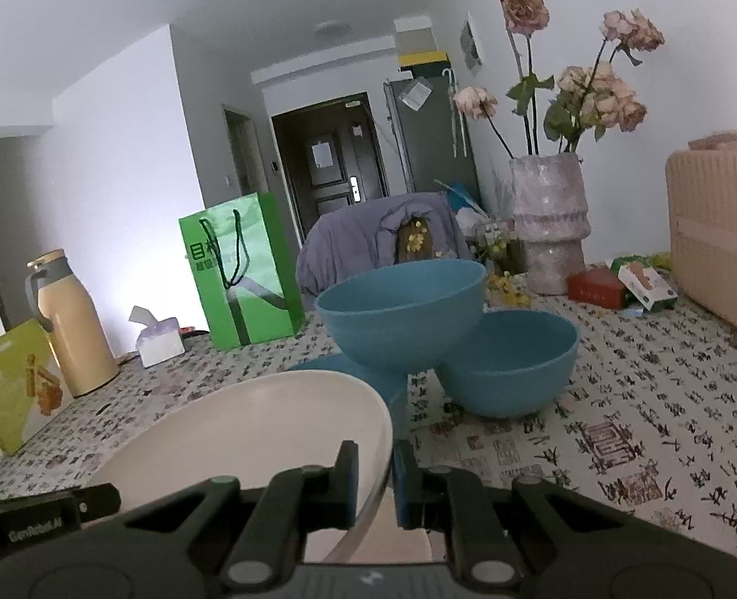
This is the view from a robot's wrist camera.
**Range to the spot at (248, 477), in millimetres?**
About 198 mm from the camera.

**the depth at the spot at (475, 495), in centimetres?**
The camera is 7.9 cm from the spot at (475, 495).

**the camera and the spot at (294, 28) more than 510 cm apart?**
no

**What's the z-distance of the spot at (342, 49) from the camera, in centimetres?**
Estimated at 423.9 cm.

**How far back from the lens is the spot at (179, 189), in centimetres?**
286.8 cm, roughly.

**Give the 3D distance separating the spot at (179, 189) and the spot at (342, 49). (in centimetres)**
It's about 274.3 cm.

